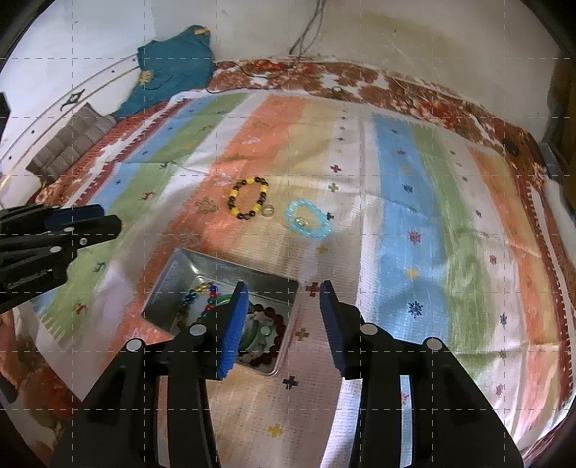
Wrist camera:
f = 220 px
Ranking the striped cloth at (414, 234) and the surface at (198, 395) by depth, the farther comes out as the striped cloth at (414, 234).
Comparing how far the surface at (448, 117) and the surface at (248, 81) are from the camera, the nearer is the surface at (448, 117).
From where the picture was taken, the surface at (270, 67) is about 74 cm away.
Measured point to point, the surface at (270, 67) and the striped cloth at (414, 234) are 87 cm apart.
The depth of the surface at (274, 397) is 18 cm.
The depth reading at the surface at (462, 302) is 24 cm.
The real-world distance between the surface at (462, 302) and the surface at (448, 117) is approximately 69 cm.
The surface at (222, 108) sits 55 cm from the camera.
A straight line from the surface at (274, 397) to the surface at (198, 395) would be 18 cm long.
